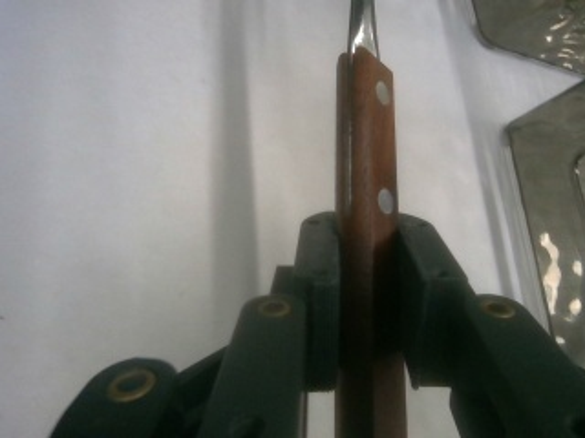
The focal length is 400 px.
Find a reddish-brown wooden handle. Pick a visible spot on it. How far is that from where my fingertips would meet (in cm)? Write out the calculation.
Where the fingertips would meet: at (360, 242), depth ≈ 11.2 cm
Reddish-brown wooden handle: at (370, 409), depth ≈ 7.1 cm
Forward = object depth - fingertip depth = 7.1 - 11.2 = -4.1 cm
Right of the fingertips ≈ -0.1 cm
Down from the fingertips ≈ 2.7 cm
Straight-line distance = √(forward² + right² + down²) = √((-4.1)² + (-0.1)² + 2.7²) = 4.9 cm
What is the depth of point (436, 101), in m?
0.196
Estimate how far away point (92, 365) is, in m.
0.105
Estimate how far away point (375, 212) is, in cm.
7.9
